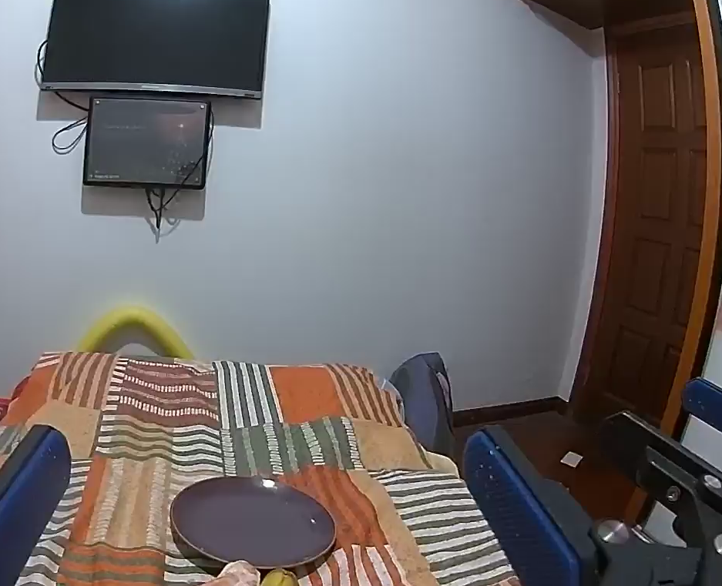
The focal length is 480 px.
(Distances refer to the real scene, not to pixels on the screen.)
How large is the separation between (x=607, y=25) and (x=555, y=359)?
5.761 ft

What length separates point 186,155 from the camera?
53.46 inches

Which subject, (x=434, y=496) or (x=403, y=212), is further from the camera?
(x=403, y=212)

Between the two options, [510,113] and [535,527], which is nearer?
[535,527]

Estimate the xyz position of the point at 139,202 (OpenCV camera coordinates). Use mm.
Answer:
(-709, -298, 1396)

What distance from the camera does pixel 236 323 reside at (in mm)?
1617

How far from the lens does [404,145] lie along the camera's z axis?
68.29 inches

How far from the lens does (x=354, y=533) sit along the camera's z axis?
0.522 meters

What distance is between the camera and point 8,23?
1063mm

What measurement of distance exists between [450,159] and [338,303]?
28.62 inches

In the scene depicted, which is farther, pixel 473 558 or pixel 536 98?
pixel 536 98

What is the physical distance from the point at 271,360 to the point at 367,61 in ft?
3.816

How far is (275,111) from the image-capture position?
4.974 ft

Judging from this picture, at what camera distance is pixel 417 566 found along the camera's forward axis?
0.482 metres

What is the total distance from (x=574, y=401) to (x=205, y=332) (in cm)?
188.4

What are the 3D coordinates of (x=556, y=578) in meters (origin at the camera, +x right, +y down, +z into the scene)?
(0.040, 0.053, 0.073)

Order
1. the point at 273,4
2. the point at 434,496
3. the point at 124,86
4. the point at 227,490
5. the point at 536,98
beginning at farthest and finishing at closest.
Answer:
the point at 536,98, the point at 273,4, the point at 124,86, the point at 434,496, the point at 227,490

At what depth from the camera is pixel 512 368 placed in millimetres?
2217

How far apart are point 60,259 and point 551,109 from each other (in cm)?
215.5

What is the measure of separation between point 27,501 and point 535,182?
7.284 ft

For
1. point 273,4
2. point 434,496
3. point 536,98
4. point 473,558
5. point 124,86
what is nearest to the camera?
point 473,558

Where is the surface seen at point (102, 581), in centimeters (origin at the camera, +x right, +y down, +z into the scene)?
(-23.7, 28.8, 35.0)

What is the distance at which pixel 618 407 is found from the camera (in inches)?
79.64
